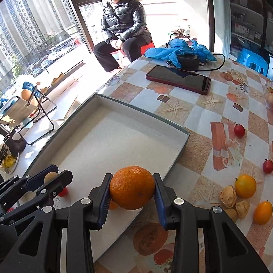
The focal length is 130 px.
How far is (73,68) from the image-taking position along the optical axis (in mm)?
1496

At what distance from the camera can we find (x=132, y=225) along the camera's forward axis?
144 millimetres

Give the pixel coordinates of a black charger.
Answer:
(188, 61)

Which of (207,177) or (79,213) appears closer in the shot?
(79,213)

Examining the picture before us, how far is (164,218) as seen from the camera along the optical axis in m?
0.064

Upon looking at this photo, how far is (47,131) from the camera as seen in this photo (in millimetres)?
1108

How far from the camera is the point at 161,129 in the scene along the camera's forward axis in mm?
203

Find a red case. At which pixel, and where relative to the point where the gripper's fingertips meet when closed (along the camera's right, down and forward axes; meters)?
[177,78], offset (0.102, -0.185, 0.157)

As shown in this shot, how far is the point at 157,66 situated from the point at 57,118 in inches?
34.66

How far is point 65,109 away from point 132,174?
1.027m

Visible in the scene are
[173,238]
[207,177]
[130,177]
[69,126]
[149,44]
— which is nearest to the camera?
[130,177]

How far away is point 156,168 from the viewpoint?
0.594 ft

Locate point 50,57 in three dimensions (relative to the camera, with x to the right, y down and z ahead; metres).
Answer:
(-1.306, -1.246, 1.387)

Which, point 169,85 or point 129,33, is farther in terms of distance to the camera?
point 129,33

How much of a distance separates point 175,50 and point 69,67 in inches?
73.12

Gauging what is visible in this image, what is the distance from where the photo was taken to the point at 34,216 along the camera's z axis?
1.92 inches

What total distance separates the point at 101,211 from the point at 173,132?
0.155 m

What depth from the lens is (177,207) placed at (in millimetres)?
67

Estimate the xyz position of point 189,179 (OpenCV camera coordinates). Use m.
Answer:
(0.076, 0.059, 0.165)
